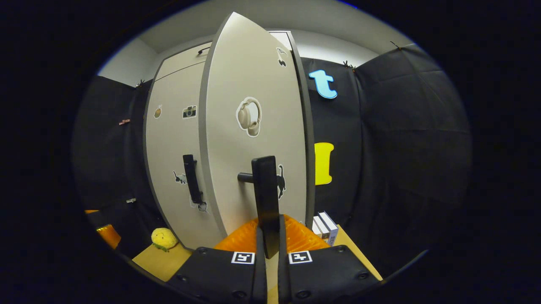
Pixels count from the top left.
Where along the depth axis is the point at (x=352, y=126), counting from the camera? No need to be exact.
Approximately 84 cm.
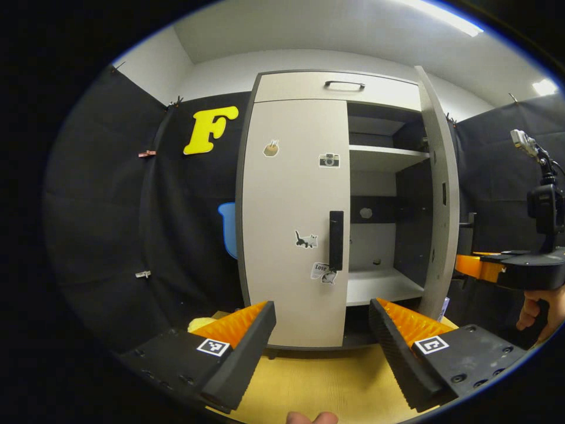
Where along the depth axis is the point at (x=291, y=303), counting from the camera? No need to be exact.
Approximately 44 cm.
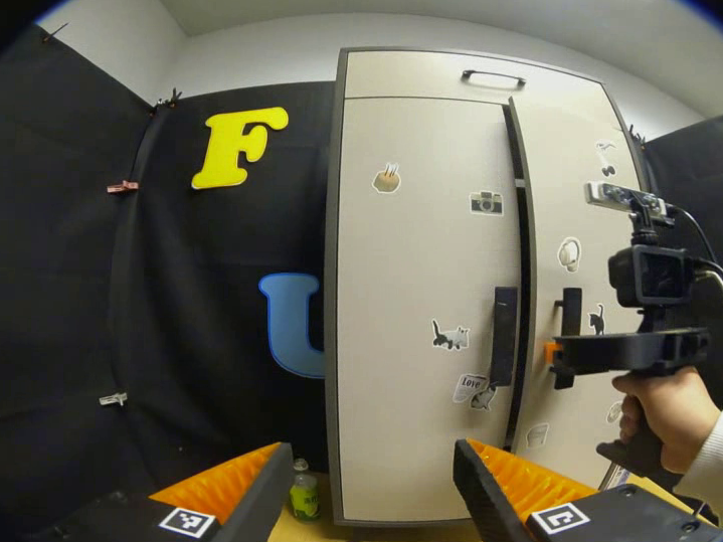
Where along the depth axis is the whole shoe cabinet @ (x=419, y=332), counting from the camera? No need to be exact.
Approximately 42 cm.
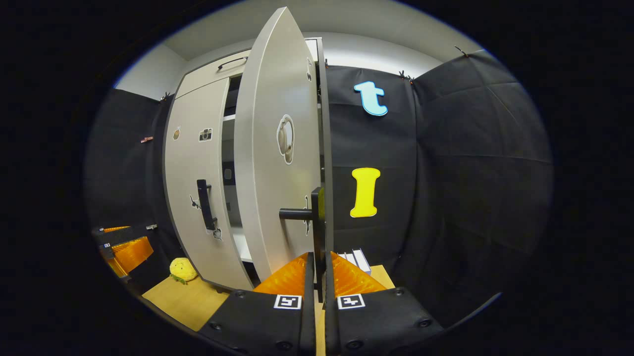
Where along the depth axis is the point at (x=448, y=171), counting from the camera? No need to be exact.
Approximately 62 cm.
